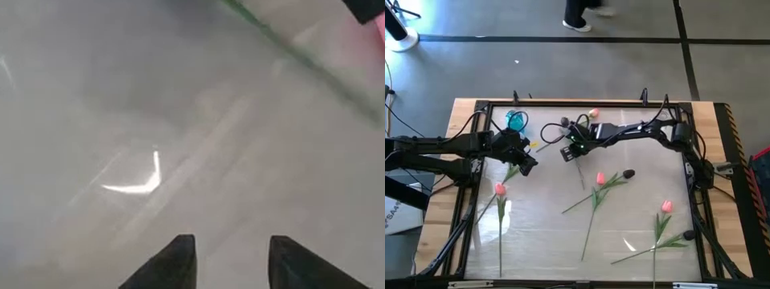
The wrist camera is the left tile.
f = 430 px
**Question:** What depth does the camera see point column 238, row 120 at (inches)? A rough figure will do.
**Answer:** 10 inches.

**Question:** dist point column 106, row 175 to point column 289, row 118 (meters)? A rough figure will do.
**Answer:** 0.12 meters.

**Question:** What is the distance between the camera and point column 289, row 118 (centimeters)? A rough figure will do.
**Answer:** 26 centimeters.

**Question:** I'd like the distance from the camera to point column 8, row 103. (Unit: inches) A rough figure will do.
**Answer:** 8 inches.

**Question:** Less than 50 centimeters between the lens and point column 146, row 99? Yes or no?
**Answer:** Yes.

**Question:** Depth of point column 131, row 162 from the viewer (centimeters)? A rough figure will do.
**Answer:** 21 centimeters.

